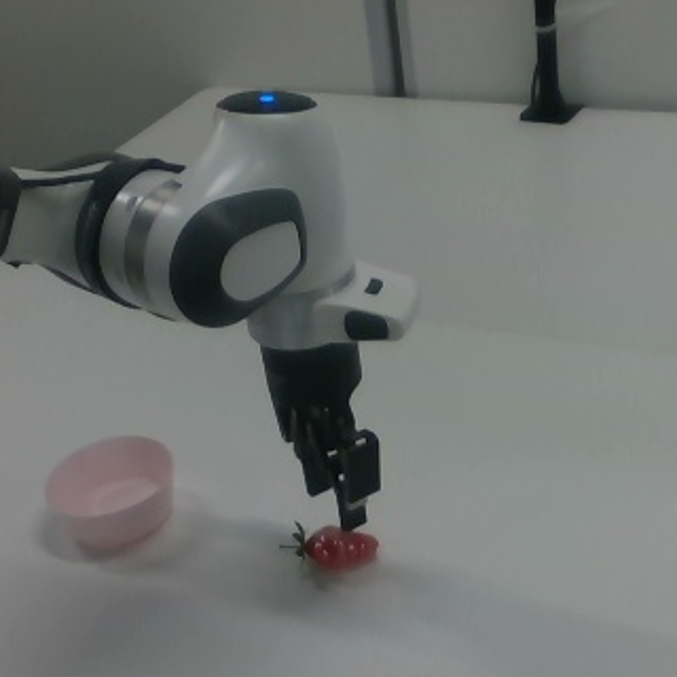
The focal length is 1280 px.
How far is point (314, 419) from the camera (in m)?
1.00
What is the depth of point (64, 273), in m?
0.90
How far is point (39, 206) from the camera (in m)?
0.85
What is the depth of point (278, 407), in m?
1.06
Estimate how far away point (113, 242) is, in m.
0.85
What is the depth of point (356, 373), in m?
0.98
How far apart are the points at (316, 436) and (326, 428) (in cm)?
1.7
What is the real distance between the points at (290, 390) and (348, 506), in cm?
11.6
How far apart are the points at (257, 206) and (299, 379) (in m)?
0.17
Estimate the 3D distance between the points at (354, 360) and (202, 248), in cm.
19.8
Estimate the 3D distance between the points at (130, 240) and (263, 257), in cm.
8.7
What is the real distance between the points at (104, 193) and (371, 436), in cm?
26.7
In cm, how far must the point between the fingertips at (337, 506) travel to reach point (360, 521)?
4.3
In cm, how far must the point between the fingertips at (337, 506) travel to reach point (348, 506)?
4.7
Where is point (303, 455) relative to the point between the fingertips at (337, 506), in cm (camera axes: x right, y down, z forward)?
-2.8, -4.2, 0.4
